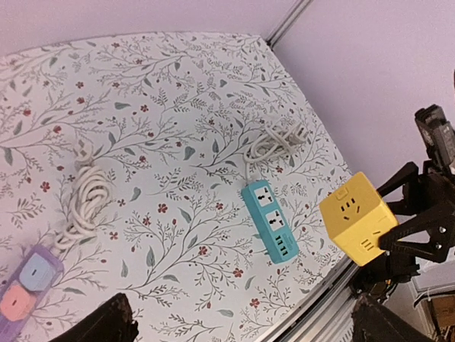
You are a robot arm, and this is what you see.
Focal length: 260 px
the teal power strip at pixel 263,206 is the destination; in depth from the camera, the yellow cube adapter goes farther
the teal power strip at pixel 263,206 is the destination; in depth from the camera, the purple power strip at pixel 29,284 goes farther
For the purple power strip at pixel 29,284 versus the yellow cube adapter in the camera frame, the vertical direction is down.
